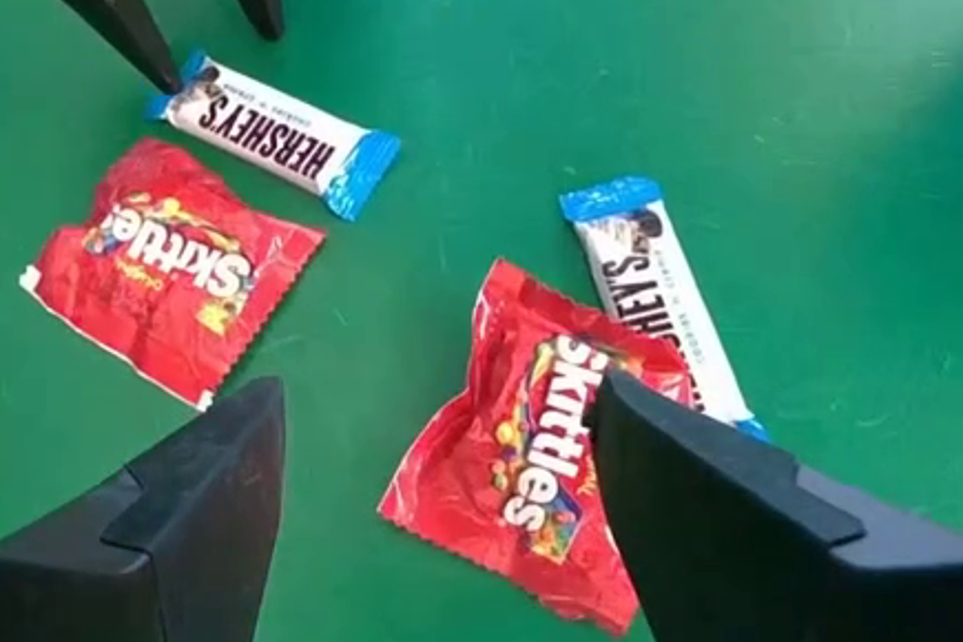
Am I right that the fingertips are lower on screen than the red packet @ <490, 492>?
no

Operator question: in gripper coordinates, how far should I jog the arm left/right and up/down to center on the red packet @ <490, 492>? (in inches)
right: 0.8 in, down: 2.6 in

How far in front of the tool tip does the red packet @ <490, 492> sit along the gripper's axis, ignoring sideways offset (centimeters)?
6.7 cm

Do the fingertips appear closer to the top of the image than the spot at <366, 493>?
yes

